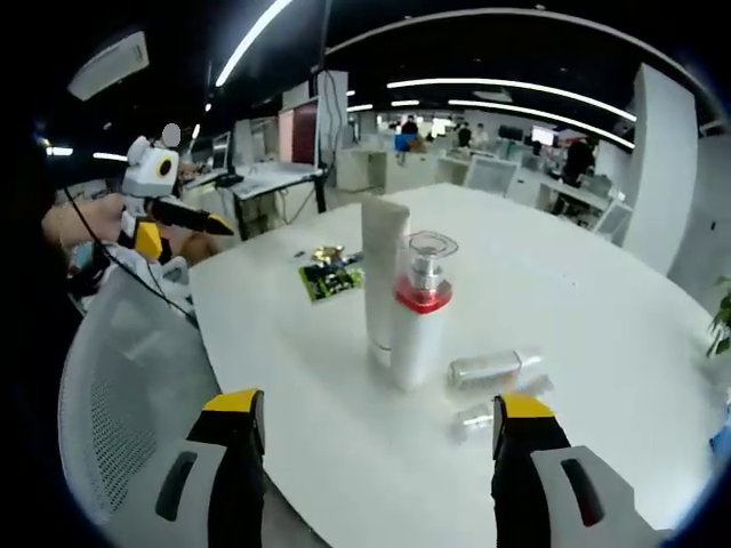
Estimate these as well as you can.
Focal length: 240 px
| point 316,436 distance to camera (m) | 0.202 |
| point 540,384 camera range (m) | 0.207 |
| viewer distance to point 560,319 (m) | 0.327 |
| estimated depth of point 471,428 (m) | 0.204 |
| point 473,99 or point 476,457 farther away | point 473,99 |
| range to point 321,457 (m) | 0.183 |
